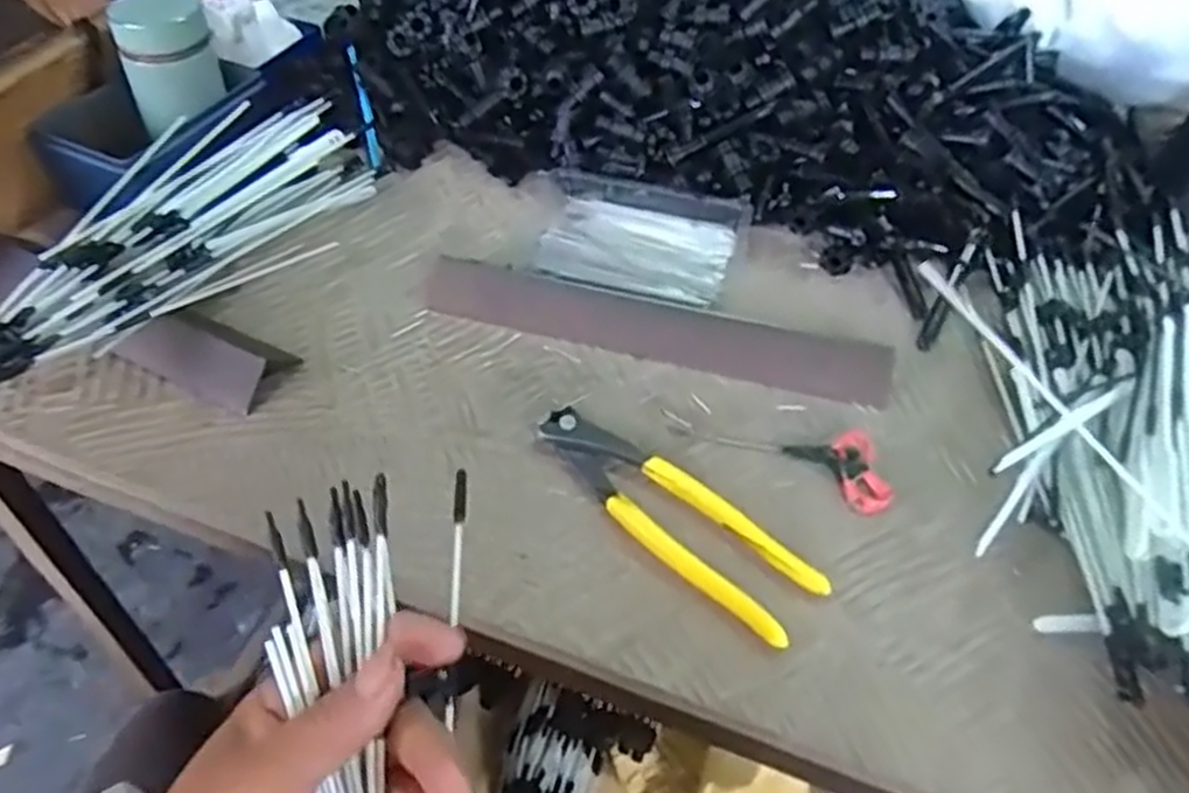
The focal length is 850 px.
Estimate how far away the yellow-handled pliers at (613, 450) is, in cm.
42.8
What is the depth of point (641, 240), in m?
0.56
